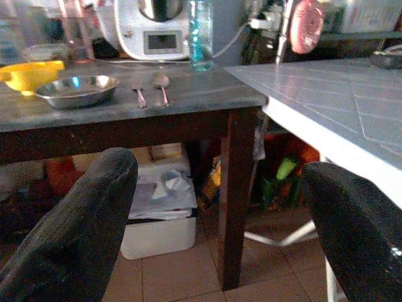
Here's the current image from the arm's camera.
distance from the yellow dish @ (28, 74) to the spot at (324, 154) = 58.4 cm
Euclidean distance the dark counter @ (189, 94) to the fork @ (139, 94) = 10.6 cm
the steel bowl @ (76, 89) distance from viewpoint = 55.3 cm
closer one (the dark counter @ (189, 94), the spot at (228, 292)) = The dark counter @ (189, 94)
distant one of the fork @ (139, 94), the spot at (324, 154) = The fork @ (139, 94)
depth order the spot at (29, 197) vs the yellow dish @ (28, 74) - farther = The spot at (29, 197)
